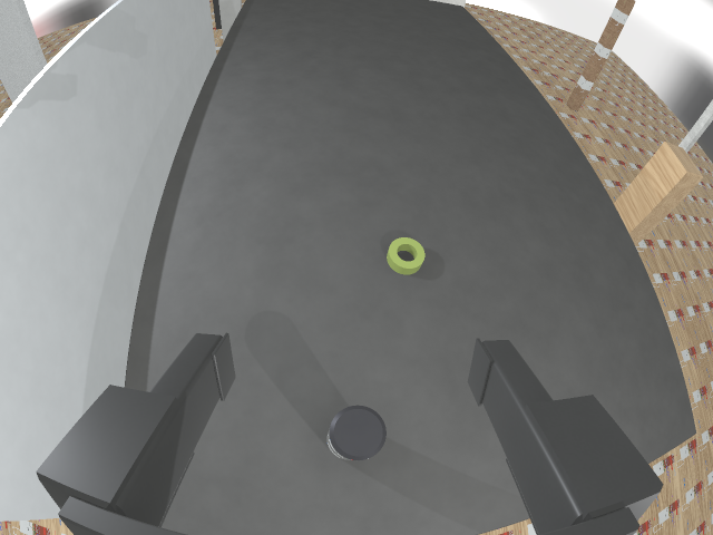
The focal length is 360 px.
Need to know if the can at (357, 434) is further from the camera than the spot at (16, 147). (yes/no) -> no
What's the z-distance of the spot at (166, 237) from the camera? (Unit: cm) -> The camera sees the spot at (166, 237) at a depth of 53.9 centimeters.
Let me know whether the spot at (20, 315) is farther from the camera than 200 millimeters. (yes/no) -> yes
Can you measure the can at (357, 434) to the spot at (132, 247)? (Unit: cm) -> The distance separating the can at (357, 434) and the spot at (132, 247) is roughly 79.6 centimeters.
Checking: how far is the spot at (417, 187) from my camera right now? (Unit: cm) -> The distance from the camera to the spot at (417, 187) is 64.5 centimeters.
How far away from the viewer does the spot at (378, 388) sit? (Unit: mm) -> The distance between the lens and the spot at (378, 388) is 454 millimeters.
